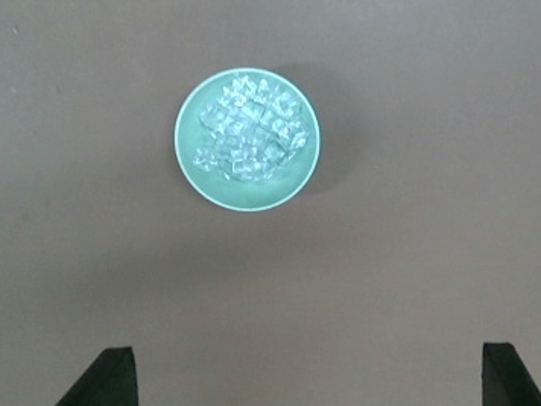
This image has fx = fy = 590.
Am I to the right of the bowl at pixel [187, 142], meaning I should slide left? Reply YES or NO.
YES.
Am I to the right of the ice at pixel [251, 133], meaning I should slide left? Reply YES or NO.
YES.
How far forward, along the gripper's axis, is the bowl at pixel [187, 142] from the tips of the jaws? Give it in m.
About 0.396 m.
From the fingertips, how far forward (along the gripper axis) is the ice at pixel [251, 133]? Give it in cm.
About 41.2 cm.
